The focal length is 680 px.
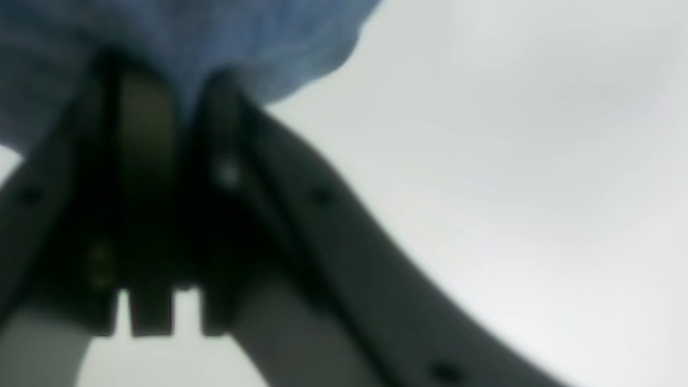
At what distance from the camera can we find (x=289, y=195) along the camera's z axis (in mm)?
84

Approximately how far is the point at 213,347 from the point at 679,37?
0.574ft

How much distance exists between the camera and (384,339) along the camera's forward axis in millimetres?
66

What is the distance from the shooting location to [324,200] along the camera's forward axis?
0.086 metres

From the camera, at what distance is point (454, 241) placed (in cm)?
22.9

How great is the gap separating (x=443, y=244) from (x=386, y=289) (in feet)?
0.520

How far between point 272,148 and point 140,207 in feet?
0.066

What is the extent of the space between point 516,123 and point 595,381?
0.083 metres

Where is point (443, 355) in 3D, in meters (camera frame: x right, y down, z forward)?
(0.008, 0.014, 0.066)

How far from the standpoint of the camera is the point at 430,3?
0.734 feet

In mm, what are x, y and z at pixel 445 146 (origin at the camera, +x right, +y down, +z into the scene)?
(30, -15, 227)

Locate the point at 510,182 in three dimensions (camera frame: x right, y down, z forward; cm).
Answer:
(4.9, -0.4, 23.1)

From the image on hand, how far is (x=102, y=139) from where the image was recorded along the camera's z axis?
0.302 ft

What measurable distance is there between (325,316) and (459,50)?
0.557ft

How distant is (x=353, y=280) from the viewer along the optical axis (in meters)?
0.073

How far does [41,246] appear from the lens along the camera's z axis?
0.230 ft

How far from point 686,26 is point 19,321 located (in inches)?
9.05

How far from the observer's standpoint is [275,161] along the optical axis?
91mm
